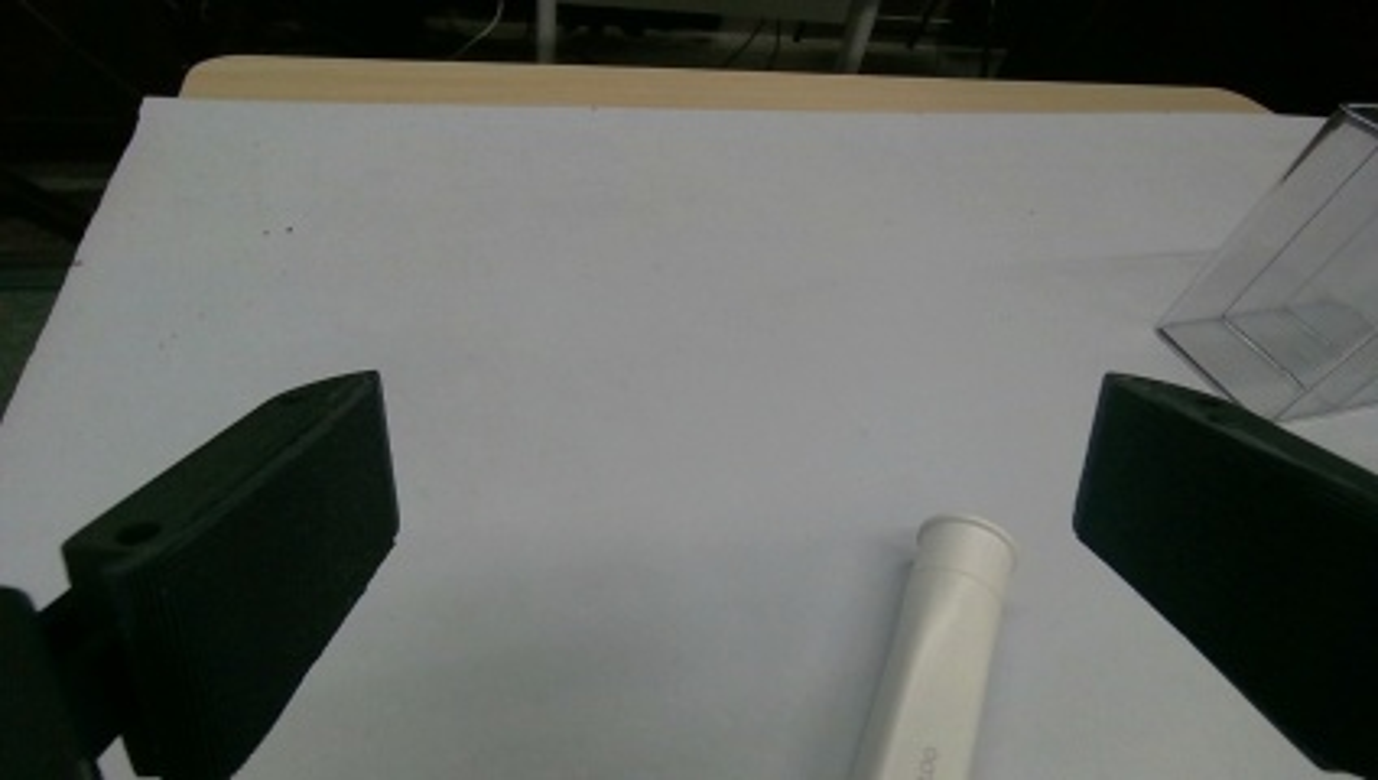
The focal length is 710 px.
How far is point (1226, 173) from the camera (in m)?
0.445
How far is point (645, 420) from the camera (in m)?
0.229
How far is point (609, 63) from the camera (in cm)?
185.1
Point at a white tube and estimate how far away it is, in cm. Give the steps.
Pixel: (924, 706)
Edge pixels: (892, 642), (985, 668)
Apparent size = sqrt((985 - 892)**2 + (668 - 642)**2) = 97 px
Physical size ~ 2.2 cm
Distance = focal length * physical size / apparent size = 710 * 2.2 / 97 = 16.1 cm
